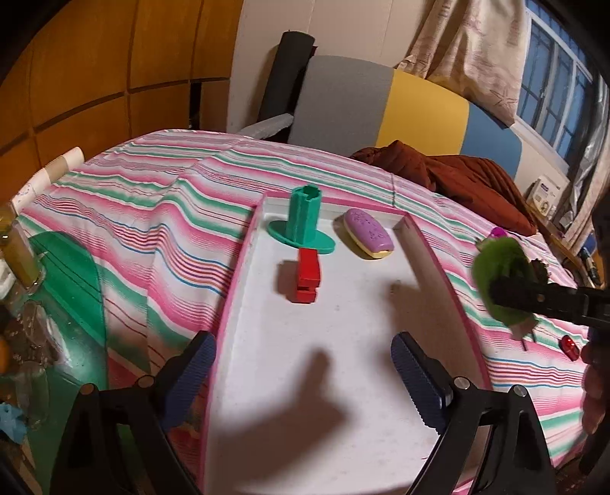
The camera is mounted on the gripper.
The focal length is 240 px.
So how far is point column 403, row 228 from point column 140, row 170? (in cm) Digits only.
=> 47
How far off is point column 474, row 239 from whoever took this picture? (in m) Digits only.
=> 0.34
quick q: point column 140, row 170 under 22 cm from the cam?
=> no
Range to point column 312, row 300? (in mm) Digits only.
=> 188
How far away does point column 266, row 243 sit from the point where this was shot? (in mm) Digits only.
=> 240
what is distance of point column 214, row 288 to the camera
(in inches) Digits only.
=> 7
